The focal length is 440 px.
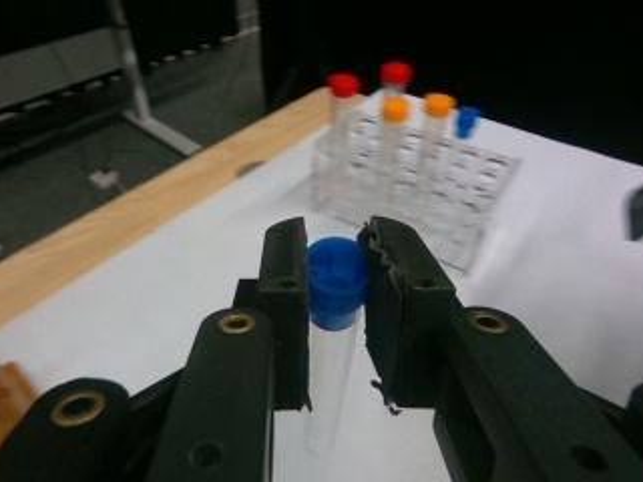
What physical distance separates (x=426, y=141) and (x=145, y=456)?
0.330 metres

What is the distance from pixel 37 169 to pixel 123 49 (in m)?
0.543

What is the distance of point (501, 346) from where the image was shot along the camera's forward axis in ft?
0.222

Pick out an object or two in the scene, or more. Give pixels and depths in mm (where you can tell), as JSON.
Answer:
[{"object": "white sheet", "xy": [171, 302], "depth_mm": 334}, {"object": "clear rack", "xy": [461, 201]}, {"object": "clear tube", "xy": [330, 378]}]

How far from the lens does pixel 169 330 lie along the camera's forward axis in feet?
1.036

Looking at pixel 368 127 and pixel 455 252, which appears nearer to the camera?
pixel 455 252

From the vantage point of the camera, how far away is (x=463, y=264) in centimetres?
36.7

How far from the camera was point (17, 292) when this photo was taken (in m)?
0.360

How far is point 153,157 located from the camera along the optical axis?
160.0cm

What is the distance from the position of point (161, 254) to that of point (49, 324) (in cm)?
10.1

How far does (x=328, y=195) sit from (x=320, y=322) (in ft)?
1.014

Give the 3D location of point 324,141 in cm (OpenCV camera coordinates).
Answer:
(0.2, -8.6, 38.0)

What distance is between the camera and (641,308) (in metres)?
0.348

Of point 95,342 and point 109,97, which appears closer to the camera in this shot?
point 95,342

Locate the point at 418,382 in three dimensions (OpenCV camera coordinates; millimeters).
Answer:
(18, 26, 82)

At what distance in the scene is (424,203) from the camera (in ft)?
1.165

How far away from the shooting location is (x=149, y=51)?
2.134 m

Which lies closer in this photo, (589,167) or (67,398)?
(67,398)
